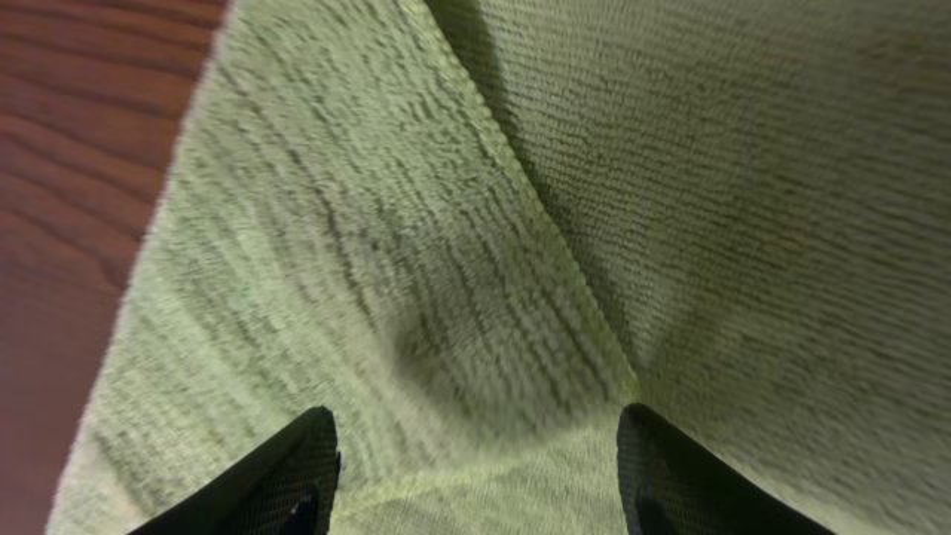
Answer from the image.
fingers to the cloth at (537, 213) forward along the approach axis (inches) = 1
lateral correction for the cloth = right
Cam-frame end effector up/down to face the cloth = up
